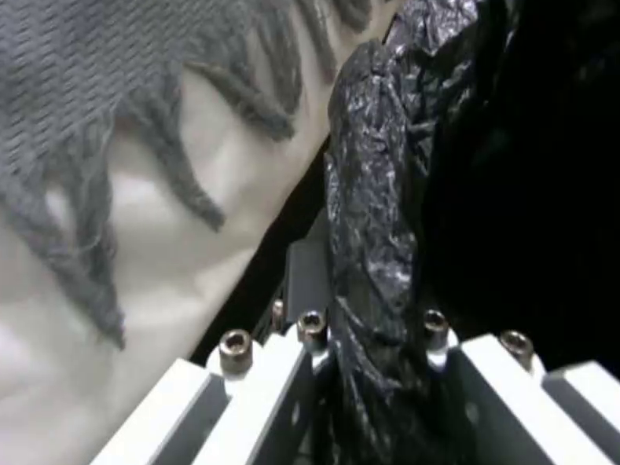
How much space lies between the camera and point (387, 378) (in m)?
0.09

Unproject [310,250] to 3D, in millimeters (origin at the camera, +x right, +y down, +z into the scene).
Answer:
(0, 4, 125)

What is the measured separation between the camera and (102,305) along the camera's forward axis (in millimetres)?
220

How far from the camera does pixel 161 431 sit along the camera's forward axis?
0.07m

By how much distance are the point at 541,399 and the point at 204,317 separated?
0.824ft

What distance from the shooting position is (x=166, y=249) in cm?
26.2

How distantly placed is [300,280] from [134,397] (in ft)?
0.59

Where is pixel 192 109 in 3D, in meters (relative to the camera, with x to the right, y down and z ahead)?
(-0.084, -0.066, 0.275)

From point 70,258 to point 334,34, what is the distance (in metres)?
0.29

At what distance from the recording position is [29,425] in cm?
20.3

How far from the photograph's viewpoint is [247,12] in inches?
12.11

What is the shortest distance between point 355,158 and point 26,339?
0.644ft

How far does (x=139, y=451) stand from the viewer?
0.07m

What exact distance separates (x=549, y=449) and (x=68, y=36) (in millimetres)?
263

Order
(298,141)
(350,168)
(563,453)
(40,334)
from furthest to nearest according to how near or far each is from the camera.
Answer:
(298,141) → (40,334) → (350,168) → (563,453)

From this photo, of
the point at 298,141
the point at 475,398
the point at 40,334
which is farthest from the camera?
the point at 298,141

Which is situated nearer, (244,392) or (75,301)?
(244,392)

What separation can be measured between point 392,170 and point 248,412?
0.06 m

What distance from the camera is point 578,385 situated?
0.08 m

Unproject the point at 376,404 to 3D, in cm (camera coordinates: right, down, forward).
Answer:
(1.6, 3.1, 9.2)

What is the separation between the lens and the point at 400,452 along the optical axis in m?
0.09

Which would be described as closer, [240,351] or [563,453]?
[563,453]
